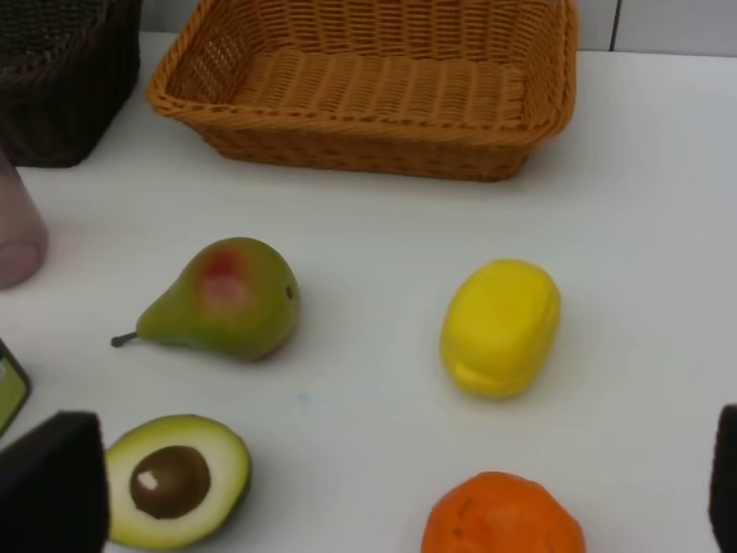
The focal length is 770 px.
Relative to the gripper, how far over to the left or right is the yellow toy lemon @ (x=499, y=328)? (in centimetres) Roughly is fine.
5 centimetres to the right

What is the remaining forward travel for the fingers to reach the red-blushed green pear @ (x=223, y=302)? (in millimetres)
284 millimetres

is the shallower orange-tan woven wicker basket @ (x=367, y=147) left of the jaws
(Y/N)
Y

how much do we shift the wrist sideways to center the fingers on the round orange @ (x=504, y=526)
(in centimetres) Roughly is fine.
5 centimetres to the right

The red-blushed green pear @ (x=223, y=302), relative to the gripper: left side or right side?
Left

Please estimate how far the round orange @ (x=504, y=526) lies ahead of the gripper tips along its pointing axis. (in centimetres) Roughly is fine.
17 centimetres

